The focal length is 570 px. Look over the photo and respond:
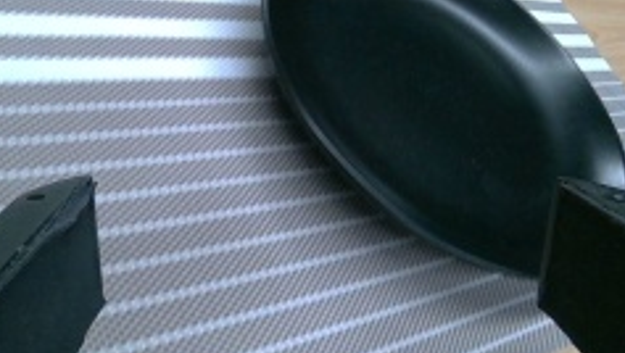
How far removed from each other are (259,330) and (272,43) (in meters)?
0.113

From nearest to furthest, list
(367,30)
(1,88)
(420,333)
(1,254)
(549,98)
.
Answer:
(1,254) → (1,88) → (420,333) → (367,30) → (549,98)

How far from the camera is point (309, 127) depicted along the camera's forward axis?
0.219 meters

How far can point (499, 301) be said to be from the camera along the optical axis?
0.836 feet

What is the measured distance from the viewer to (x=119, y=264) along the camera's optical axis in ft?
0.589

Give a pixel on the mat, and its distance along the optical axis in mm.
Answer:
[220,193], 212 mm

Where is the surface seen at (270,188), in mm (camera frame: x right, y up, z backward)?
(-17, -5, -225)

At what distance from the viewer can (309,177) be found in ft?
0.782

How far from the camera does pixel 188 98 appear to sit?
0.752 feet

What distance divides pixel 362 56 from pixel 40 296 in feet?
0.779

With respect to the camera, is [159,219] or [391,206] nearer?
[159,219]

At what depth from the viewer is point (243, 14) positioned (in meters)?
0.273

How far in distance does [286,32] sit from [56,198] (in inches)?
7.13

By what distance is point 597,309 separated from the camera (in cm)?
8.8

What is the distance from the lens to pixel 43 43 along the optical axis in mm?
208

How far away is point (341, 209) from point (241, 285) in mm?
60

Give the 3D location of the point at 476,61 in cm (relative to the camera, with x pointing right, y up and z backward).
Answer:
(9.3, 6.6, -33.7)

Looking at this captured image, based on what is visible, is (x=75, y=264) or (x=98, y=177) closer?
(x=75, y=264)
